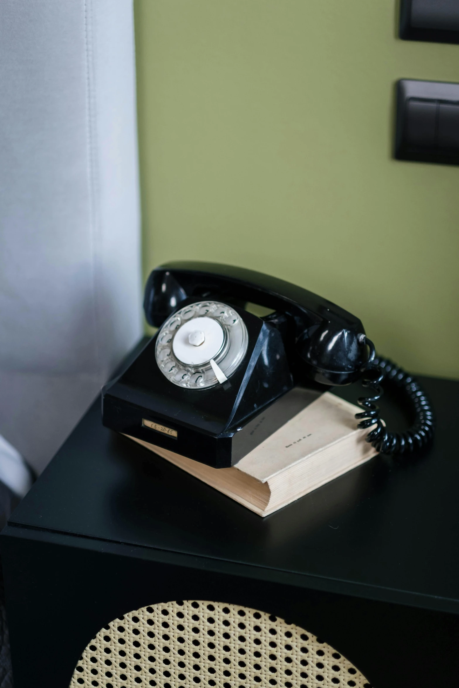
Input: Check whether the width of the black rotary telephone located at 243,363 is under 30 centimeters.
A. Yes
B. No
Output: A
Input: How wide does the hand have to open to take the white dial center located at 198,340?
A. 4.1 centimeters
B. 6.3 centimeters
Output: A
Input: Would a ruler show the clear plastic dial ring located at 201,344 as wider than 15 centimeters?
A. Yes
B. No
Output: B
Input: What's the distance between the clear plastic dial ring located at 201,344 and the black rotary telephone located at 243,363?
A. 8.8 centimeters
B. 4.4 centimeters
Output: B
